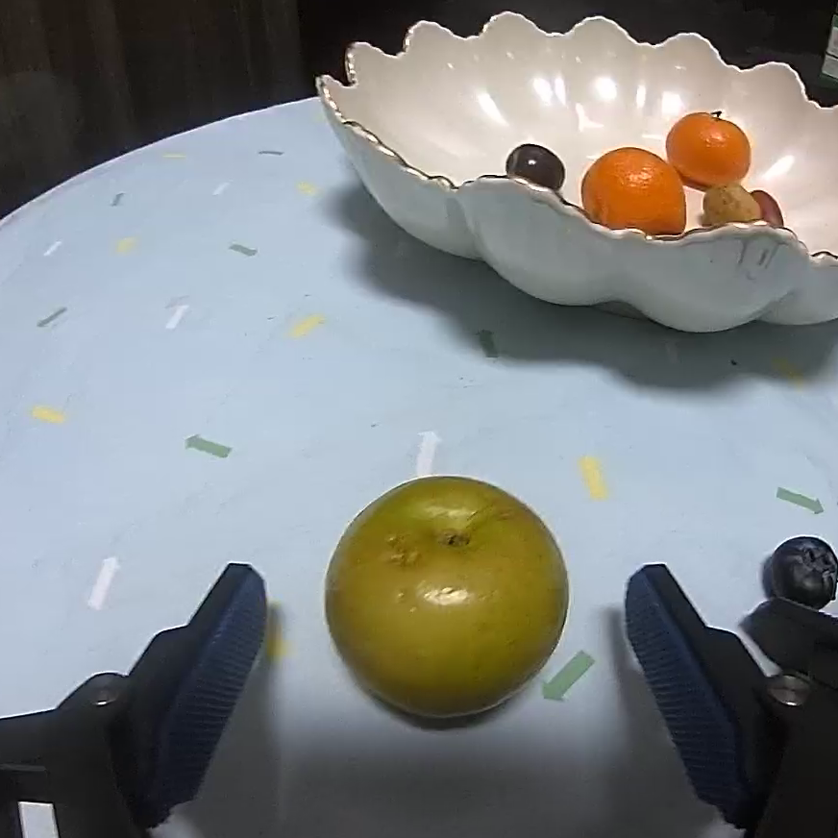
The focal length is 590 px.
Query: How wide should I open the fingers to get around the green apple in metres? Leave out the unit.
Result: 0.046
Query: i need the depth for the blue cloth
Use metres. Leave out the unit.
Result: 0.185
